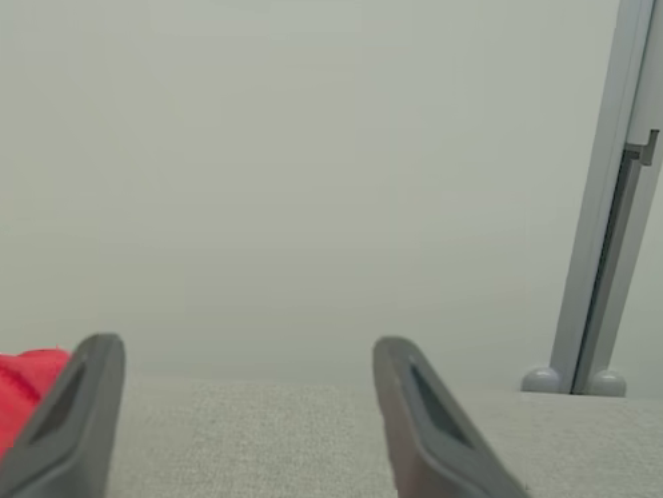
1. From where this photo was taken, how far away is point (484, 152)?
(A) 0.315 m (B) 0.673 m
B
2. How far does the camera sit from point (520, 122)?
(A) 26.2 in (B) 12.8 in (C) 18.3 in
A
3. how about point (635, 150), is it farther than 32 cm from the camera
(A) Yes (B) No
A
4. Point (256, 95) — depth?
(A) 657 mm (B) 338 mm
A
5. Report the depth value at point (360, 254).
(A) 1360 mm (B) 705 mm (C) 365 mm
B
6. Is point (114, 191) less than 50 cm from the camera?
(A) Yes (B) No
B
